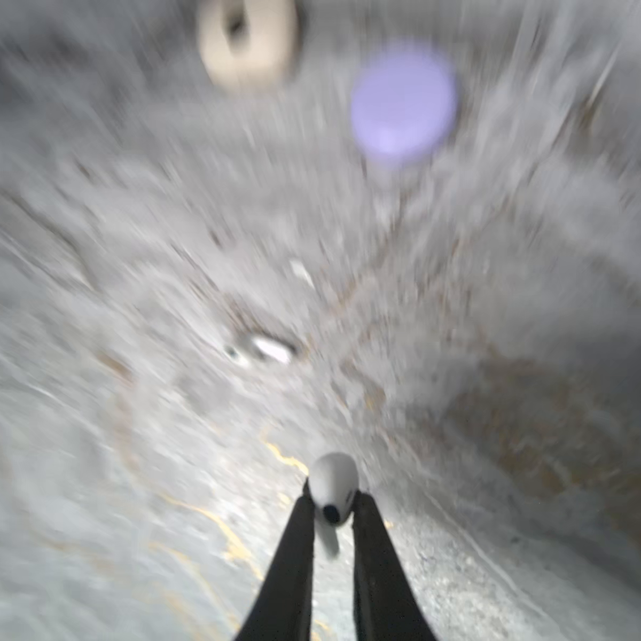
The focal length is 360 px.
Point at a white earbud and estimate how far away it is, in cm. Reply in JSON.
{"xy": [244, 30], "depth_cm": 18.3}
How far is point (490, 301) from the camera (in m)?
0.157
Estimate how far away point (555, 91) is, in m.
0.163
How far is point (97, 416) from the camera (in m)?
0.198
